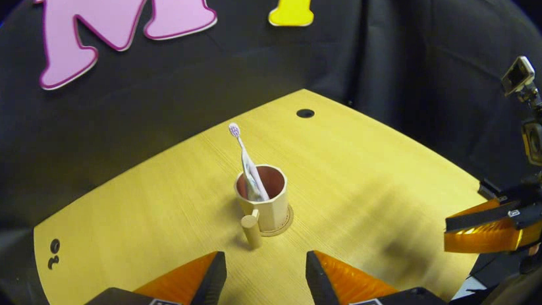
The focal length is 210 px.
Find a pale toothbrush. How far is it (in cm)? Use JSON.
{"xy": [257, 194], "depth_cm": 28.4}
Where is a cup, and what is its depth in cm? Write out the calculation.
Position in the image: (266, 219)
Edges: (242, 209), (287, 200)
Size in the image = √((287 - 242)² + (209 - 200)²) = 46 px
Actual size ≈ 6.7 cm
Depth = focal length × actual size / size in the image = 210 × 6.7 / 46 = 30.6 cm
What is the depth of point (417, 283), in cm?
22.7
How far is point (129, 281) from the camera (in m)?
0.27
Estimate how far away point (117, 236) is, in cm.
34.0
